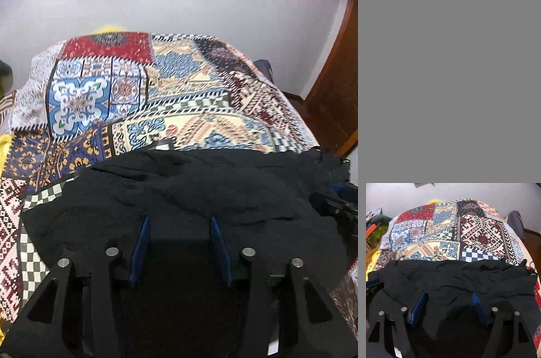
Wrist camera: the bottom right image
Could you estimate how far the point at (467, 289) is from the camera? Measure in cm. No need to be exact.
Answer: Looks like 12cm.
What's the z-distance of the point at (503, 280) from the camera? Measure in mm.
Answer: Close to 136mm.
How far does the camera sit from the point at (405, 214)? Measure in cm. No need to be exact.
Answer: Close to 38cm.
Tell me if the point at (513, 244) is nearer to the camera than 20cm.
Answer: No
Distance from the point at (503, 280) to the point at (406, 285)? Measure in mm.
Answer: Roughly 174mm in a straight line.
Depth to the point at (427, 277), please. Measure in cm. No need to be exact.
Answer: It's roughly 14cm from the lens.
